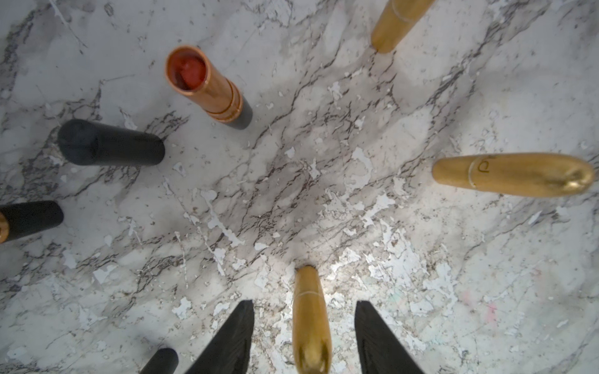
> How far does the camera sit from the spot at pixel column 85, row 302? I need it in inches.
5.9
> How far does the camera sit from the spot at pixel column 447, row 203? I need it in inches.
5.9
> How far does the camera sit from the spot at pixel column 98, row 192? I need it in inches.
5.6
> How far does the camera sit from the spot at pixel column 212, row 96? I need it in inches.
3.3
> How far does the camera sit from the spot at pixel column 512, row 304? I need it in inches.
6.3
